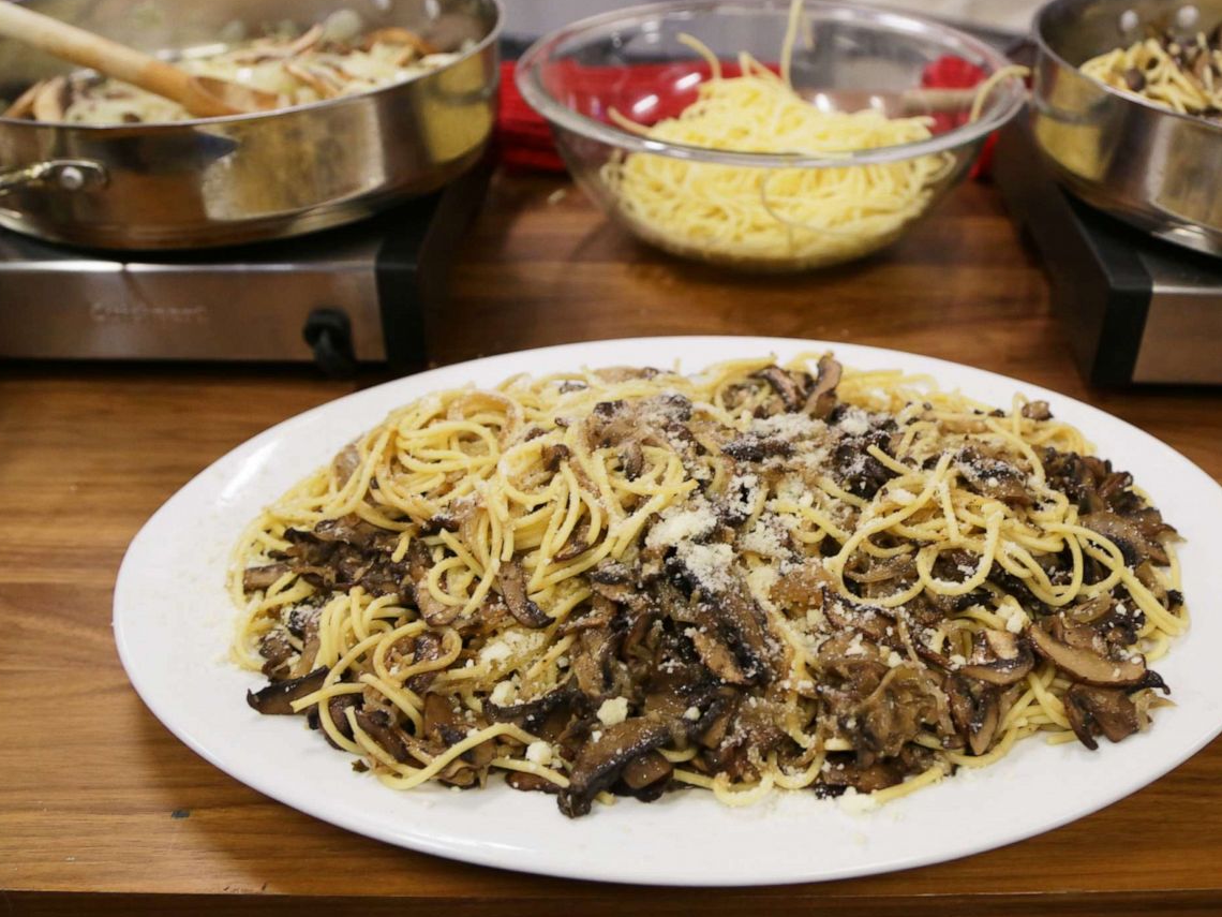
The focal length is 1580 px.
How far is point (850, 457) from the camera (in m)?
0.628
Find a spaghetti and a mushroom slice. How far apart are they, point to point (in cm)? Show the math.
Spaghetti: pixel (705, 589), depth ≈ 55.8 cm
Mushroom slice: pixel (1085, 660), depth ≈ 55.6 cm
Offset in the image plane ≈ 13.6 cm
Depth offset = 55.8 − 55.6 = 0.2 cm
Total distance = √(offset in the image plane² + depth offset²) = √(13.6² + 0.2²) = 13.6 cm
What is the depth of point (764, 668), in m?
0.546
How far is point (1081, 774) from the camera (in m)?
0.523
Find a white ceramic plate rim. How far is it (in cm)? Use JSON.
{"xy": [680, 826], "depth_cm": 51.1}
